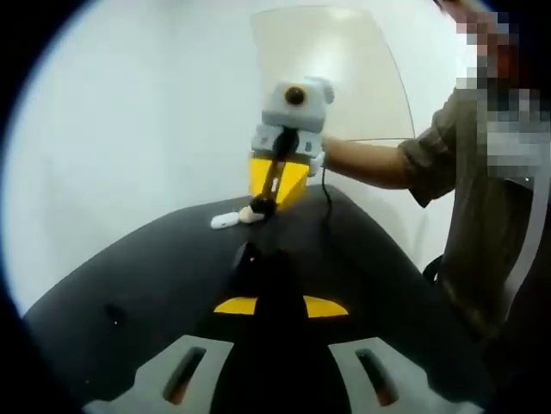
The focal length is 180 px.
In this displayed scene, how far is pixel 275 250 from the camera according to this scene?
0.22m

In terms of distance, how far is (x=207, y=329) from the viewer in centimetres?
6.6

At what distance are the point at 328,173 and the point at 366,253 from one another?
0.51 metres

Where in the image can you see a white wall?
(129,113)

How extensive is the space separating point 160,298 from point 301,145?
0.22 metres

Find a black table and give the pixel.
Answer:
(129,276)

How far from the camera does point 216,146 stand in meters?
0.65

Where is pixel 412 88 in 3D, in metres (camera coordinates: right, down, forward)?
(0.580, -0.551, 0.508)

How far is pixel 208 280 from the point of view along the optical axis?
0.17 metres

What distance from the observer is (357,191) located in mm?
650

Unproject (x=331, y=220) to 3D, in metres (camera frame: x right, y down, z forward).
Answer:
(0.079, 0.012, 0.284)

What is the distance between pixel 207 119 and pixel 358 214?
2.149 ft

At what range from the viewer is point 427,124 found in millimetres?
555

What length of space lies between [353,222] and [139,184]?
0.73 m

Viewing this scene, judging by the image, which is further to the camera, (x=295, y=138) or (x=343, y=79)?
(x=343, y=79)

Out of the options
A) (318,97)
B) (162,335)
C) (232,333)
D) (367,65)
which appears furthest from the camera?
(367,65)

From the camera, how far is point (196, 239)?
304mm

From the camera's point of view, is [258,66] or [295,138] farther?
[258,66]

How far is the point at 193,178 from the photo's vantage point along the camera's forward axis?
27.45 inches
